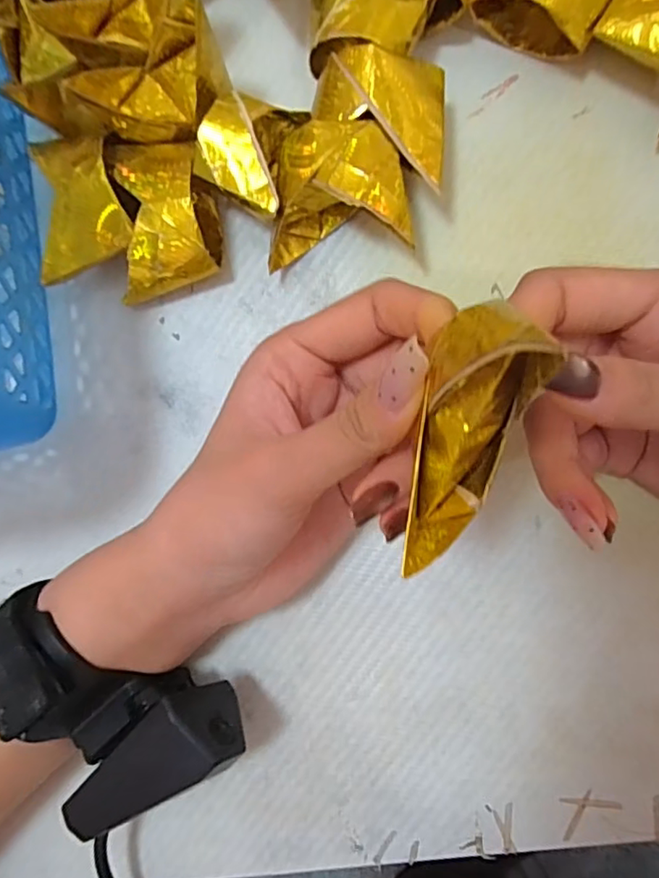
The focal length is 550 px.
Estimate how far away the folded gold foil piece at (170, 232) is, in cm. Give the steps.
Edges: (154, 144), (176, 292)
True size: about 6.0 cm
Size in pixels = sqrt((176 - 154)^2 + (292 - 144)^2) = 150 px
Depth = focal length * true size / size in pixels = 550 * 6.0 / 150 = 22.0 cm
